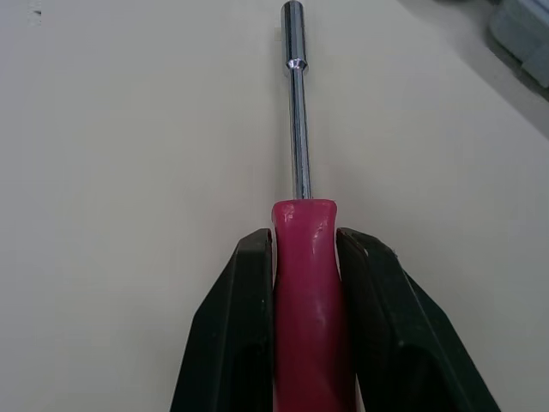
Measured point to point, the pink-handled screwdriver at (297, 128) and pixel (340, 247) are 45 millimetres apart.
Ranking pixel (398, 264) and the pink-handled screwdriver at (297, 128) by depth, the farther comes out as the pink-handled screwdriver at (297, 128).
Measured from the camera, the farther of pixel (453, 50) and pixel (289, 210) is pixel (453, 50).
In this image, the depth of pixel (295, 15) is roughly 129 millimetres.
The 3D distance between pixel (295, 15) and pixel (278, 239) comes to 90 millimetres.
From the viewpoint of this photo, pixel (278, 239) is 91 millimetres away.
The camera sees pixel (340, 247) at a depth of 88 millimetres.
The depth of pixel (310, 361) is 72 millimetres.
